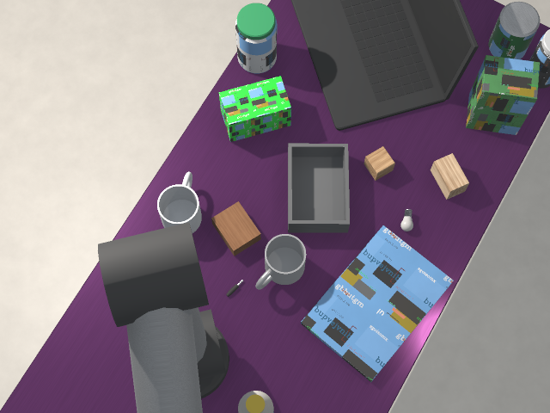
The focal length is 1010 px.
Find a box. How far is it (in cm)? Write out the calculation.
Position in the image: (255, 108)
Opposite edges: (223, 117), (288, 99)
Size in pixels = √((288 − 223)² + (117 − 99)²) = 67 px
Physical size ≈ 12.2 cm
Depth = focal length × physical size ÷ size in pixels = 1010 × 12.2 ÷ 67 = 183.9 cm
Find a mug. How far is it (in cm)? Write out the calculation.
Position in the image: (283, 261)
Opposite edges: (278, 283), (290, 235)
Size in pixels = √((290 − 278)² + (283 − 235)²) = 49 px
Physical size ≈ 8.7 cm
Depth = focal length × physical size ÷ size in pixels = 1010 × 8.7 ÷ 49 = 179.3 cm
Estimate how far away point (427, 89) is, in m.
1.914
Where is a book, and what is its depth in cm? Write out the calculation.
Position in the image: (376, 303)
Opposite edges: (335, 352), (418, 252)
Size in pixels = √((418 − 335)² + (352 − 252)²) = 130 px
Physical size ≈ 23.5 cm
Depth = focal length × physical size ÷ size in pixels = 1010 × 23.5 ÷ 130 = 182.6 cm
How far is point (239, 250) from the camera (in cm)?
180.8
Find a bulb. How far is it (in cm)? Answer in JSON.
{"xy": [407, 220], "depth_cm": 181.9}
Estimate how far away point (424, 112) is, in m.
1.912
